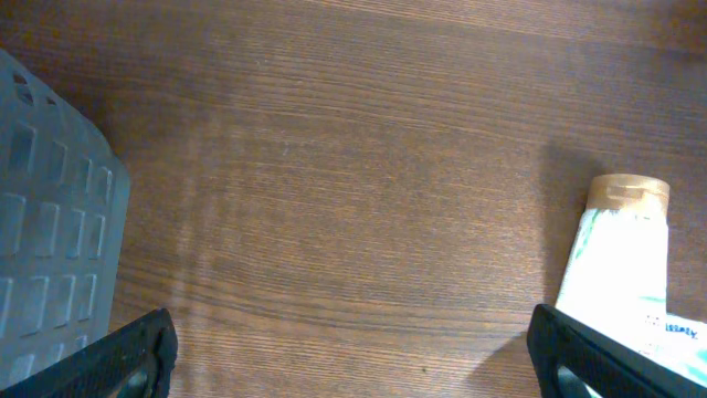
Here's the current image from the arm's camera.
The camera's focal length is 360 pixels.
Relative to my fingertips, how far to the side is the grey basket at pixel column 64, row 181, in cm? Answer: Something like 16.3 centimeters left.
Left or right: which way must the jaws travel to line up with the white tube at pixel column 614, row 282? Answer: Right, that's it.
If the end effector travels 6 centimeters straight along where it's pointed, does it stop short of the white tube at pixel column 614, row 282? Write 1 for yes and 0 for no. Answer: 1
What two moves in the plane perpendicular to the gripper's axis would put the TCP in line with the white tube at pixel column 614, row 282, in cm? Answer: It's 18.5 centimeters right and 9.2 centimeters down in the gripper's frame.
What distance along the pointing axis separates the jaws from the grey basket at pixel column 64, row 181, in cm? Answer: I'd say 11.3 centimeters.
